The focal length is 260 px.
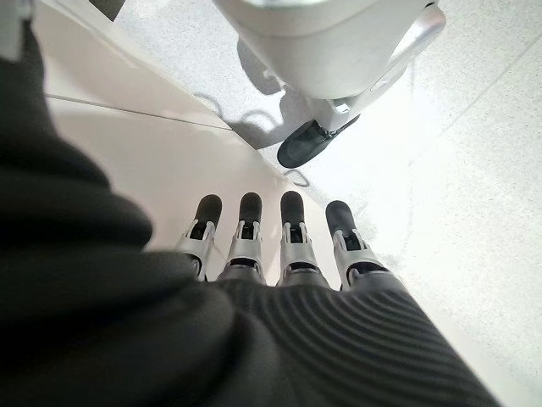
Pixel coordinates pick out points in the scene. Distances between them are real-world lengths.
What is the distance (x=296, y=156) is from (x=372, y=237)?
22.2 cm

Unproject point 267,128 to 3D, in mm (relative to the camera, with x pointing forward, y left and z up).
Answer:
(535, -30, 121)

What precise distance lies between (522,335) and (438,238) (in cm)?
22.6

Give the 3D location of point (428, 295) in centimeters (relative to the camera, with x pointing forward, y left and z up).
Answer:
(52.9, -34.1, -20.7)

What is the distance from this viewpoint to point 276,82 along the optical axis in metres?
0.515

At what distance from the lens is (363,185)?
0.523 meters

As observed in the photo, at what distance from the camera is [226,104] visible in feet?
1.776

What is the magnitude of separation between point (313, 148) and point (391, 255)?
0.859ft

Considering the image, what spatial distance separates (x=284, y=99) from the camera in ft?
1.695

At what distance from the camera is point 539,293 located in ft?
1.570

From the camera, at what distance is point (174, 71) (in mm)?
551

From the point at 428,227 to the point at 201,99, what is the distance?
0.507 metres

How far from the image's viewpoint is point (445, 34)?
1.491 ft

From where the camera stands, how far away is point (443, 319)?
1.731ft

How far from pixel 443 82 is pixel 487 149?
5.41 inches

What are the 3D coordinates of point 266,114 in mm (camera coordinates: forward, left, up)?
(529, -28, 148)

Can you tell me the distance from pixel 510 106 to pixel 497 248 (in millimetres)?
245

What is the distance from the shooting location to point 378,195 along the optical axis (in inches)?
20.48
